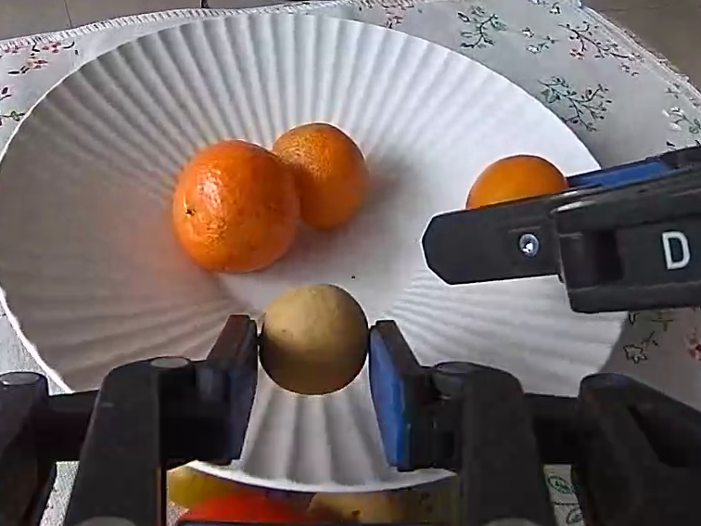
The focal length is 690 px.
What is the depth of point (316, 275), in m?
0.24
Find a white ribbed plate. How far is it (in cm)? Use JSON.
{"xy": [97, 284], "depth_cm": 19.9}
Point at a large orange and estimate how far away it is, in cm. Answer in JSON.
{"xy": [236, 208], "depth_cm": 21.0}
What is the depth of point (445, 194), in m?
0.26
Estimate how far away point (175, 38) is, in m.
0.28
